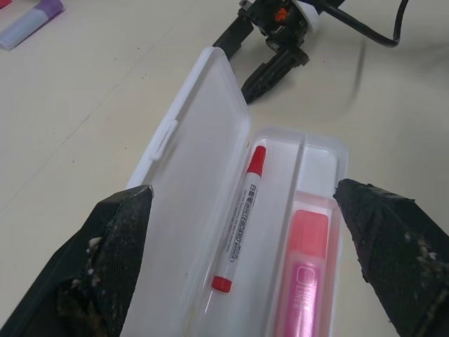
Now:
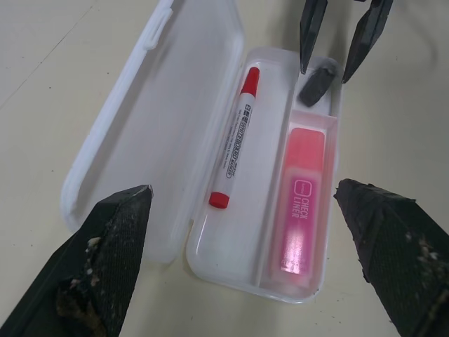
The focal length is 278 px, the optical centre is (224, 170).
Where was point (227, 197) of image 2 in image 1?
[230, 282]
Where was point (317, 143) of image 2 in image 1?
[320, 227]
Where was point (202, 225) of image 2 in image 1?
[204, 310]
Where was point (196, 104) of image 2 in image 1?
[202, 191]
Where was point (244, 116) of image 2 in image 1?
[249, 196]
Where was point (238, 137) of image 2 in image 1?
[242, 219]
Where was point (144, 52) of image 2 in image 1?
[150, 162]
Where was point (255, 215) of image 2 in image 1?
[258, 301]
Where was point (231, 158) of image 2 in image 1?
[235, 240]
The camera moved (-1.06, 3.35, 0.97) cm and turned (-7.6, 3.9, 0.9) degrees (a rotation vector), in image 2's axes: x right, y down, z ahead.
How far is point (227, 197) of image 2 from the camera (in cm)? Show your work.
Same point in image 1: (230, 282)
Lens distortion: small
Corrected for the turn = (230, 282) rotated by (7.6, -3.9, -0.9) degrees = (213, 241)
Disparity in y = 241 - 197 = 44 px
Pixels from centre = 241 - 170 = 71 px
Depth = (focal length * move down - pixels from centre * move ahead) / disparity = (278 * 3.35 - 71 * 0.97) / 44 = (931.3 - 68.87) / 44 = 862.43 / 44 = 19.6 cm
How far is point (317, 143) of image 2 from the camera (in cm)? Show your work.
Same point in image 1: (320, 227)
Lens distortion: small
Corrected for the turn = (320, 227) rotated by (7.6, -3.9, -0.9) degrees = (298, 187)
Disparity in y = 187 - 143 = 44 px
Pixels from centre = 187 - 170 = 17 px
Depth = (focal length * move down - pixels from centre * move ahead) / disparity = (278 * 3.35 - 17 * 0.97) / 44 = (931.3 - 16.49) / 44 = 914.81 / 44 = 20.8 cm
